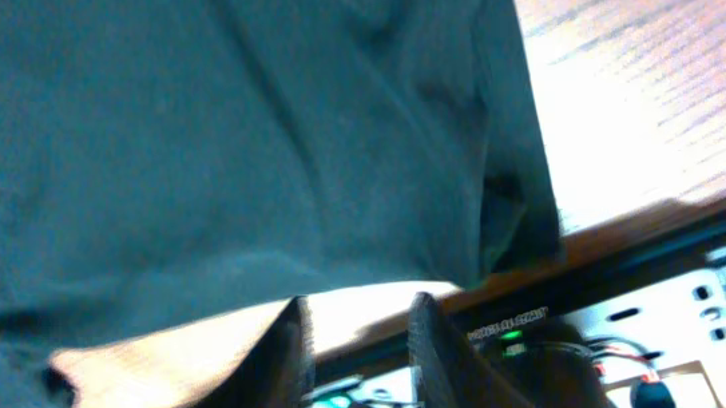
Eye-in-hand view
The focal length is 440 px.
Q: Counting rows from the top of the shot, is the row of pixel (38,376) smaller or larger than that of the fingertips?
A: The row number is larger for pixel (38,376).
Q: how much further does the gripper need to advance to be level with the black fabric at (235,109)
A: About 0.120 m along the axis.
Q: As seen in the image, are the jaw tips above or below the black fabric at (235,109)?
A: In the image, the jaw tips are below the black fabric at (235,109).
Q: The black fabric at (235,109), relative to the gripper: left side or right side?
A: Hmm, left.
